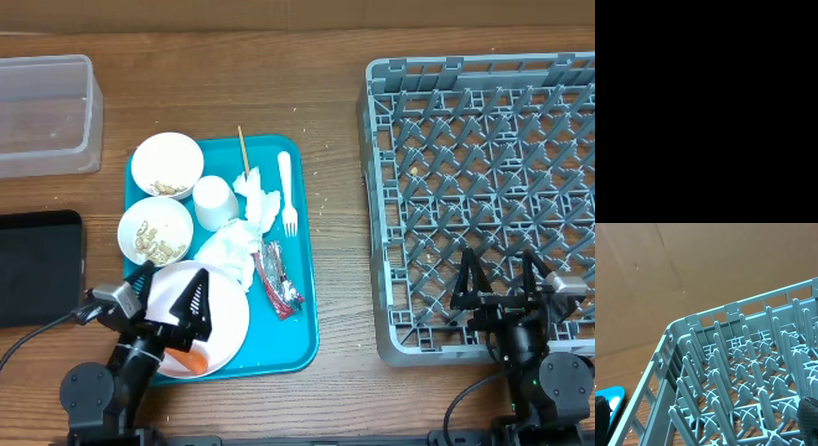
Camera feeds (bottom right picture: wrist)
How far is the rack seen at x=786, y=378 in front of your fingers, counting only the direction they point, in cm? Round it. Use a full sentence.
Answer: Along where the gripper points, the separation between its tips and the rack seen at x=786, y=378 is 18 cm.
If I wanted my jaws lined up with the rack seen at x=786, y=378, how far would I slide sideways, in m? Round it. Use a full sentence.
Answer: The left/right gap between the gripper fingers and the rack seen at x=786, y=378 measures 0.13 m right.
